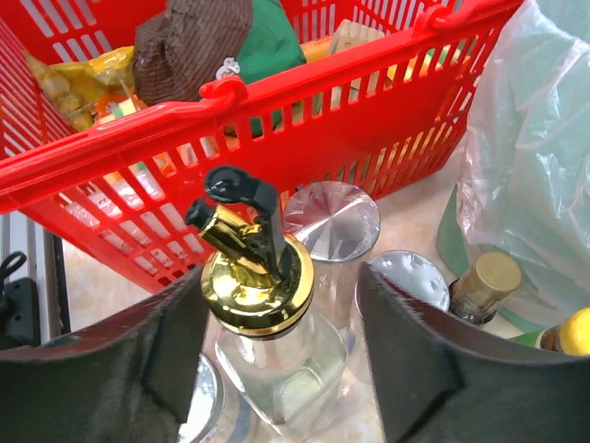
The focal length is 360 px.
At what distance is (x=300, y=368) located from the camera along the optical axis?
16.8 centimetres

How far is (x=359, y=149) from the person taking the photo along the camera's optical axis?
326mm

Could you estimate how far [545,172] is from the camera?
18.6 centimetres

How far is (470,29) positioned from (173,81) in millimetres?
264

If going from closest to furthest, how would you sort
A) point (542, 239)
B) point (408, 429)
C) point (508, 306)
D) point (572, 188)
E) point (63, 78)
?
point (408, 429)
point (572, 188)
point (542, 239)
point (508, 306)
point (63, 78)

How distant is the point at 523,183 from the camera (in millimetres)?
206

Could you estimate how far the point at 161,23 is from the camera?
348 mm

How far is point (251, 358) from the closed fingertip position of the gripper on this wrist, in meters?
0.041

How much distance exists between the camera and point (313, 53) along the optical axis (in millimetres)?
498

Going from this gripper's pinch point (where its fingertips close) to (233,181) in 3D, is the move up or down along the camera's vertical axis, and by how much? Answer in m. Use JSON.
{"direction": "up", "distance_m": 0.029}

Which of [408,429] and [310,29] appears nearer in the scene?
[408,429]

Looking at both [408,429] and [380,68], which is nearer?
[408,429]

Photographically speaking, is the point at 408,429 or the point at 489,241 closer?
the point at 408,429

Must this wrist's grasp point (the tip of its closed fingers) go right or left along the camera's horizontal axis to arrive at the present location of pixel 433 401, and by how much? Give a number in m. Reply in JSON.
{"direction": "right", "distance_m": 0.033}

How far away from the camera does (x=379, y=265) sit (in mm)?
236

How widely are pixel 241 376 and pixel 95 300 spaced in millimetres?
301

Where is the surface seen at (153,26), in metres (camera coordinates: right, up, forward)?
(-0.141, 0.197, 0.355)

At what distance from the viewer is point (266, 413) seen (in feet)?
0.576

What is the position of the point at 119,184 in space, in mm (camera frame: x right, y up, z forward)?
(-114, 26, 233)

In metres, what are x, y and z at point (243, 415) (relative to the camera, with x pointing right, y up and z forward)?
(-0.036, -0.136, 0.255)

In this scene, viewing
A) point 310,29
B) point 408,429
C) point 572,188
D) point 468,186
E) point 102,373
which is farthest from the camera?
point 310,29

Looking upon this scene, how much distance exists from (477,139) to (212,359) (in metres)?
0.223

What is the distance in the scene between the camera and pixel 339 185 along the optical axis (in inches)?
10.47

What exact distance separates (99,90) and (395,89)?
334mm

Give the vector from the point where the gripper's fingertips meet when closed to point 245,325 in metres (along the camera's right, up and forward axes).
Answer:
(-0.010, -0.008, -0.047)

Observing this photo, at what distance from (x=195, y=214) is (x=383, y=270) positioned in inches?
6.75

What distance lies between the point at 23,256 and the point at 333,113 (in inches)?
14.24
